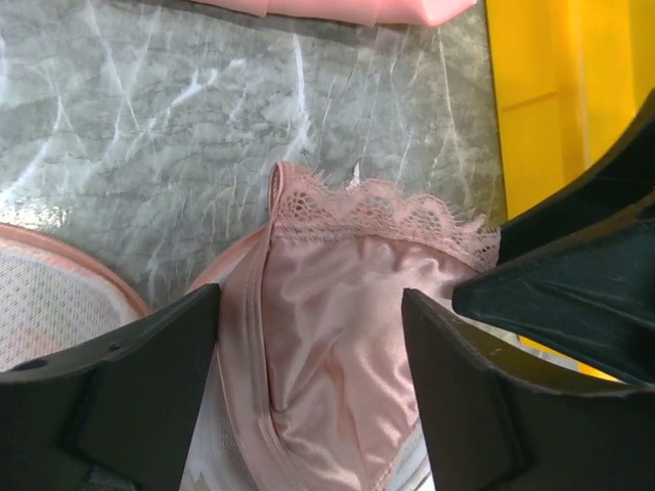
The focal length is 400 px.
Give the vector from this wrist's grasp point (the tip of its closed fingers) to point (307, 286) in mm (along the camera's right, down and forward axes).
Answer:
(-2, -2, 12)

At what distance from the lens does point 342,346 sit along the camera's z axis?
0.170m

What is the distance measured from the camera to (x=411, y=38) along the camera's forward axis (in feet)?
0.799

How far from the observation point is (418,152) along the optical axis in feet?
0.810

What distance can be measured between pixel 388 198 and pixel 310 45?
10.2 cm

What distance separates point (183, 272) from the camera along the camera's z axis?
0.176 meters

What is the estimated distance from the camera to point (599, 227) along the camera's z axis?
0.148 m

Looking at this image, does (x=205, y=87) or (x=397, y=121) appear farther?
(x=397, y=121)

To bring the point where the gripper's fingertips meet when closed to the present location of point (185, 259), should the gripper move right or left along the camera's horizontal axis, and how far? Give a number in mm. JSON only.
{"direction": "left", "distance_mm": 56}

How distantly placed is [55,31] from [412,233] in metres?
0.160

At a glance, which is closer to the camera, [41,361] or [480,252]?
[41,361]

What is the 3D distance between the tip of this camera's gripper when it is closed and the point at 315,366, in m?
0.035

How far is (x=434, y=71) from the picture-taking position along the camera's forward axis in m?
0.253

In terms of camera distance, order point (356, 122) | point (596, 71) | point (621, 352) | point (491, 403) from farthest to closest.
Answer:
point (596, 71), point (356, 122), point (621, 352), point (491, 403)

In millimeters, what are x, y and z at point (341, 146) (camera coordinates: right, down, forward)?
(8, -55, 218)

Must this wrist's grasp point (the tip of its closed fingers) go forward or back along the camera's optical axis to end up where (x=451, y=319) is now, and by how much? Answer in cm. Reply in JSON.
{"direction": "back", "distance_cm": 4.0}

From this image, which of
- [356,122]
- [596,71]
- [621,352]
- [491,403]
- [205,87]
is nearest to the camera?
[491,403]

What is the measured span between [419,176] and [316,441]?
0.161 meters

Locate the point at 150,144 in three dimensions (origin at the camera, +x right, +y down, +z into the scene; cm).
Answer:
(-7.4, -4.4, 16.8)

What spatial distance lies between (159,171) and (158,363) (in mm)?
100

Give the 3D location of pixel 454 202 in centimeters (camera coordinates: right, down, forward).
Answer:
(8.5, -3.0, 26.4)

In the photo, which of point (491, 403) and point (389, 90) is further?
point (389, 90)

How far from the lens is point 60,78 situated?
152 millimetres

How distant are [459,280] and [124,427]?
0.141 m

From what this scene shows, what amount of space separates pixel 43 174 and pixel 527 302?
194 mm

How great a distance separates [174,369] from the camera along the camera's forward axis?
0.107 meters

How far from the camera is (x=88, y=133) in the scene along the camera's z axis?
6.16 inches
